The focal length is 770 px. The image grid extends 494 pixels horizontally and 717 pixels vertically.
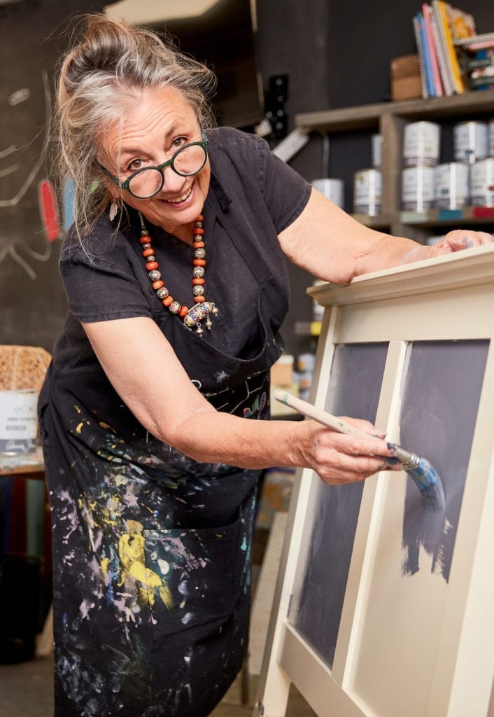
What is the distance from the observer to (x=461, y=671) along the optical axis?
0.79m

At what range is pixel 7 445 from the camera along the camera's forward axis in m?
2.24

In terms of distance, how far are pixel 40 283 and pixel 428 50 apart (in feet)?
8.37

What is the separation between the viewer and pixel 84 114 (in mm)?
1229

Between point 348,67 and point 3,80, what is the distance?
2.21m

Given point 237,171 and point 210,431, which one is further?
point 237,171

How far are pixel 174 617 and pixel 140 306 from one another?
587mm

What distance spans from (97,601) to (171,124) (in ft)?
2.85

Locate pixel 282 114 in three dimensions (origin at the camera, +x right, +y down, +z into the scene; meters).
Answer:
(0.17, -1.18, 3.71)

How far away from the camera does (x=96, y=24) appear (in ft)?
4.10

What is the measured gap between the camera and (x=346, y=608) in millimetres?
1111

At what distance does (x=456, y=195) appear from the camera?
9.56 feet

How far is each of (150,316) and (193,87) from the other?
1.39 feet

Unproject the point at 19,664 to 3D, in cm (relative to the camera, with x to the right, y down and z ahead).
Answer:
(-78, 105, 264)

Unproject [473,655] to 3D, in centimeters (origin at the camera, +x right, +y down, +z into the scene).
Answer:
(23, 31, 79)

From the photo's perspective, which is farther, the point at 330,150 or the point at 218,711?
the point at 330,150

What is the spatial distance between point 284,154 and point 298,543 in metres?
2.58

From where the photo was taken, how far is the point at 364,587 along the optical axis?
1073 millimetres

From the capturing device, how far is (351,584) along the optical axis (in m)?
1.11

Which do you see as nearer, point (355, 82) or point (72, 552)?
point (72, 552)

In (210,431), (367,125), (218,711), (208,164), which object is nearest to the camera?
(210,431)

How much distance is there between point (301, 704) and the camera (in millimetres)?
2271

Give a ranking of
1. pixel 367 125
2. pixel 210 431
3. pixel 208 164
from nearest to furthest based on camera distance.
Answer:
pixel 210 431, pixel 208 164, pixel 367 125
